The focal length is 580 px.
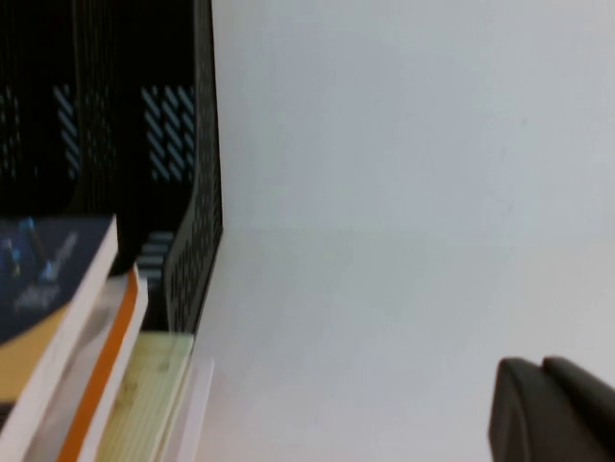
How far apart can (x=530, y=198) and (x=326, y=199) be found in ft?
0.69

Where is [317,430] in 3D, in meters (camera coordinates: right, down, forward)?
(0.008, 0.120, 0.376)

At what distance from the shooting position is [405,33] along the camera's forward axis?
525mm

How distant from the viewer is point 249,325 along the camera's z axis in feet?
1.54

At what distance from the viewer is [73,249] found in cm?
28.1

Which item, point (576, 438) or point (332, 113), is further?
point (332, 113)

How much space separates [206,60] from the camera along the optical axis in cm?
47.9

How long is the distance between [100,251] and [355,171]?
0.34m

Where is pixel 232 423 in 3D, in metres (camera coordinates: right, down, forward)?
(-0.048, 0.116, 0.380)

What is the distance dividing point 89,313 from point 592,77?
489mm

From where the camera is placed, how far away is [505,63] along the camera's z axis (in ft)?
1.76

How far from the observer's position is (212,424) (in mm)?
379

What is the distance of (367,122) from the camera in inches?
22.08

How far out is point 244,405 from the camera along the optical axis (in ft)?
1.29

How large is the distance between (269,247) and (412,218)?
0.15 meters

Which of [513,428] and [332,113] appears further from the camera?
[332,113]

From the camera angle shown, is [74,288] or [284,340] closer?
[74,288]
